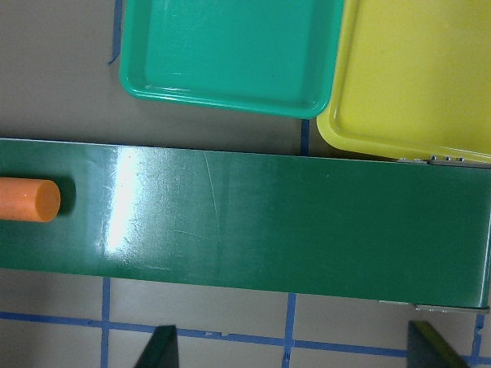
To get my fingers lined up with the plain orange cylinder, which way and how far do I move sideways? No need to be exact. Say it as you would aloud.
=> Twenty-six centimetres left
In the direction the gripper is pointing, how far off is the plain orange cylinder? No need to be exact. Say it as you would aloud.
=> Twenty-four centimetres
